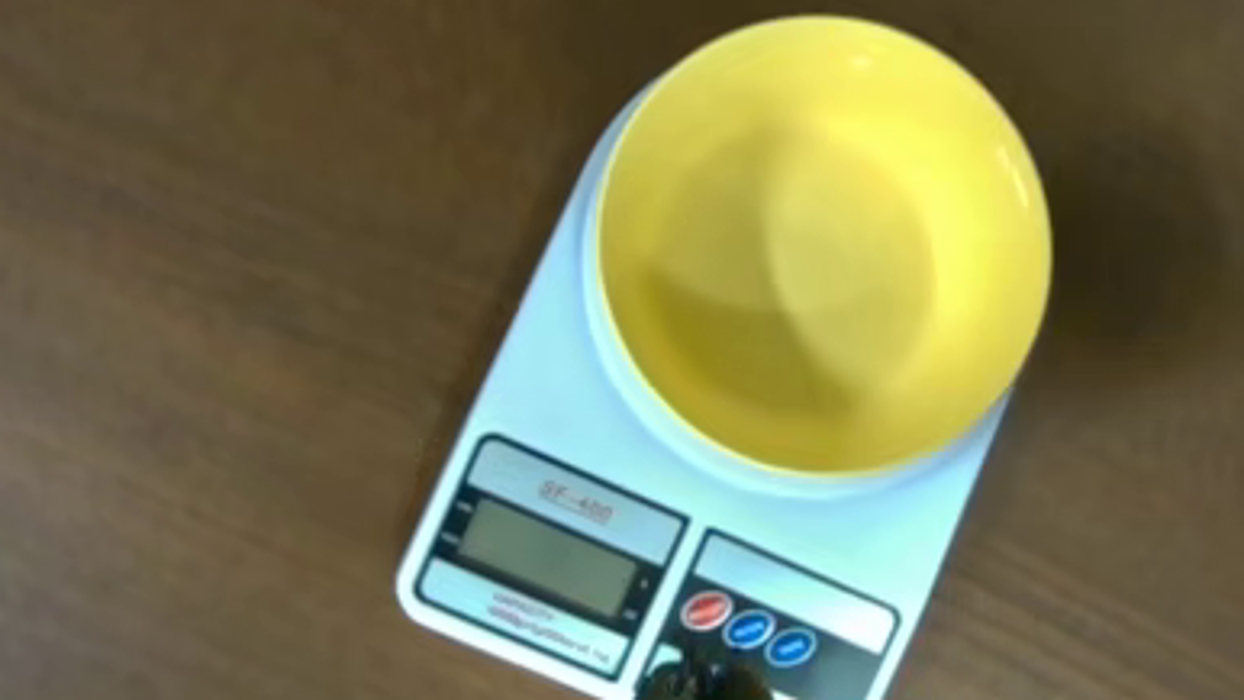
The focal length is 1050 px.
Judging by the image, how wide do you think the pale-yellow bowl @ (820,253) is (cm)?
Approximately 12.0 cm.
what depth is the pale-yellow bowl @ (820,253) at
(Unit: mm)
312 mm, roughly.
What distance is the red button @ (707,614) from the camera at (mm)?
Its depth is about 323 mm.
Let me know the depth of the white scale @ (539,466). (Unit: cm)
Somewhere near 31.6 cm.
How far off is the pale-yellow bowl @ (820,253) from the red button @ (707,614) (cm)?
About 11.6 cm apart.
